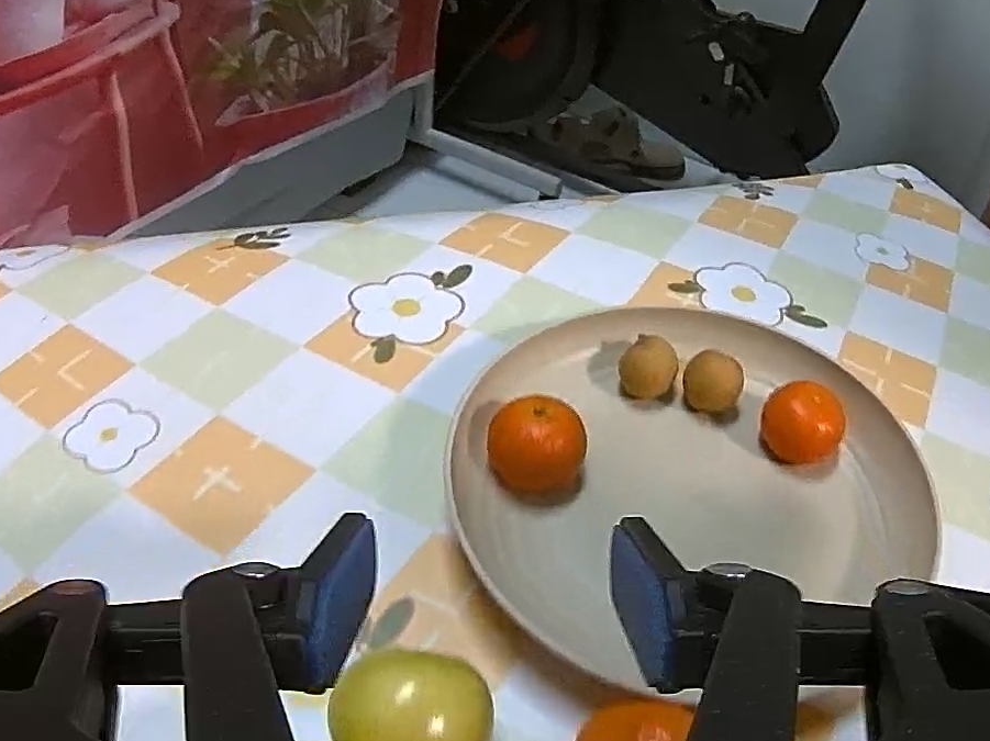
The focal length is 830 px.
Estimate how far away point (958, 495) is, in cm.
32.6
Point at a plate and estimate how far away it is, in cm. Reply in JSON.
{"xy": [849, 521], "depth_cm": 30.9}
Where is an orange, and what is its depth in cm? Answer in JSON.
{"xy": [533, 433], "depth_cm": 30.0}
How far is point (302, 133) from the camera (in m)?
1.122
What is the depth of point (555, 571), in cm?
28.8
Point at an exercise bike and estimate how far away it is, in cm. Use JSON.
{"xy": [538, 26], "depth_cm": 126.7}
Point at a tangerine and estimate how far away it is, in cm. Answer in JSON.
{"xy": [648, 730], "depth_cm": 21.5}
